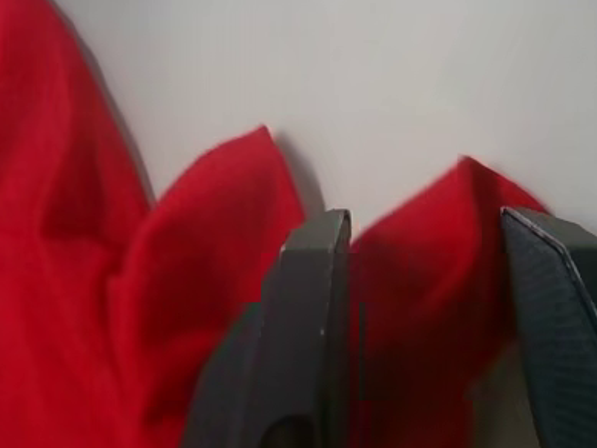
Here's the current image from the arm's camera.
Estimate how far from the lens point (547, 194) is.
About 0.106m.
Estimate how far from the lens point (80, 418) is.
About 0.134m.
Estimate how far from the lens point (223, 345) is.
About 0.069m.
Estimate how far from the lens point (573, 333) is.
About 0.067m.
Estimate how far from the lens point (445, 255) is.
About 0.093m.
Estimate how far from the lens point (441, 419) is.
About 0.091m.
